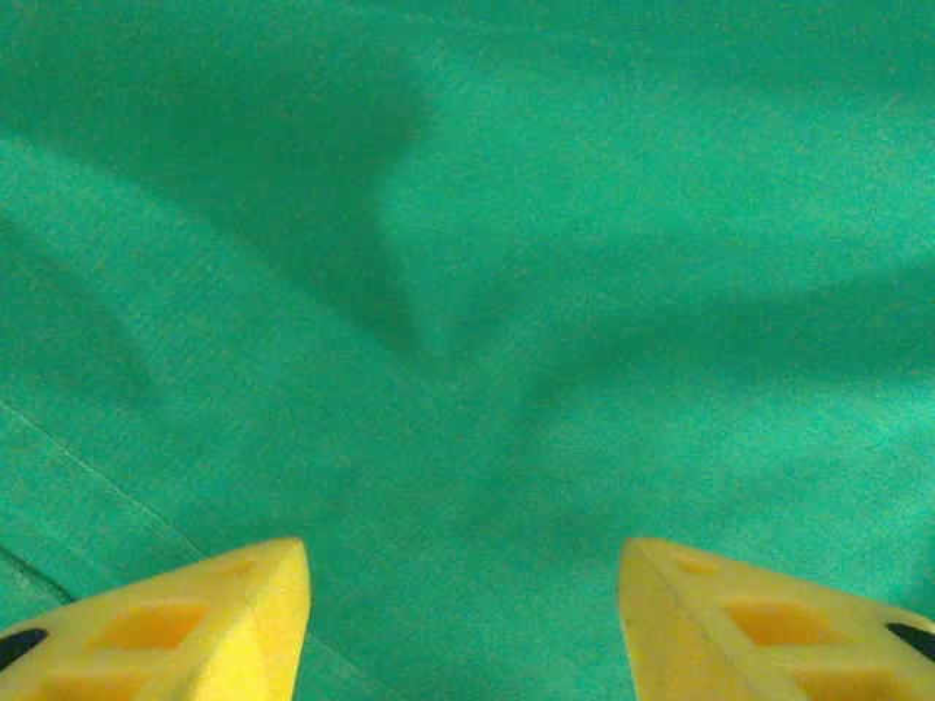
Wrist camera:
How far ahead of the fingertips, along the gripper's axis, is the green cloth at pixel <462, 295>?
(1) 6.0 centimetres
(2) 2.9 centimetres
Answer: 2
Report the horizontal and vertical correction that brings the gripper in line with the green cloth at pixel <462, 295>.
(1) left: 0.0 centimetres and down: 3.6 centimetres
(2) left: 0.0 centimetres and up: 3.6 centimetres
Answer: 2
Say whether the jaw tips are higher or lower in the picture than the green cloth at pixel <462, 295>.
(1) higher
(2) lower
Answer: 2
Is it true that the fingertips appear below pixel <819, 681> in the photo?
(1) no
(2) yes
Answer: 1
